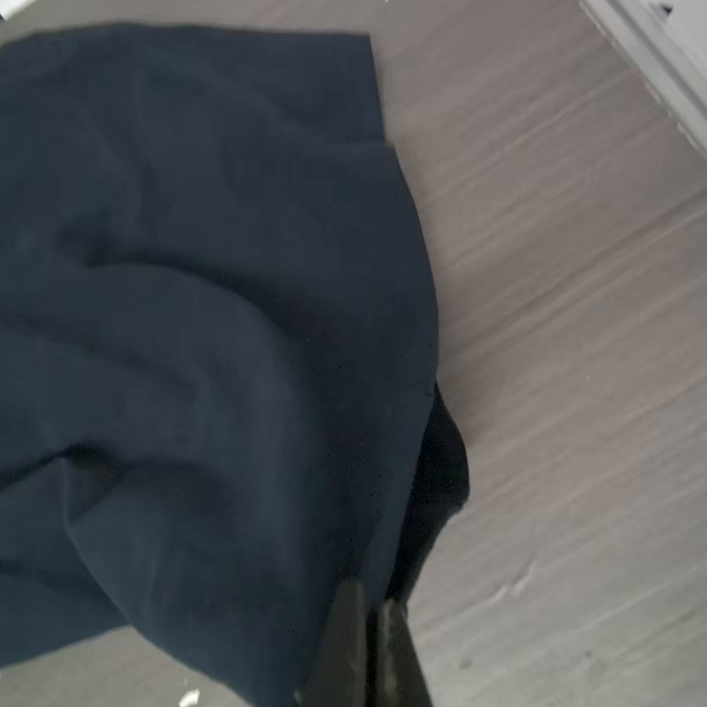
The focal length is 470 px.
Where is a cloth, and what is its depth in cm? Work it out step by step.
Position in the image: (98, 412)
Edges: (107, 26), (107, 629)
Span in pixels = 629 − 26 = 603 px
Actual span ≈ 37.3 cm
Depth = focal length × actual span / span in pixels = 470 × 37.3 / 603 = 29.1 cm
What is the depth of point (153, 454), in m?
0.264
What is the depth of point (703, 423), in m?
0.230
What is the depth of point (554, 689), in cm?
22.0
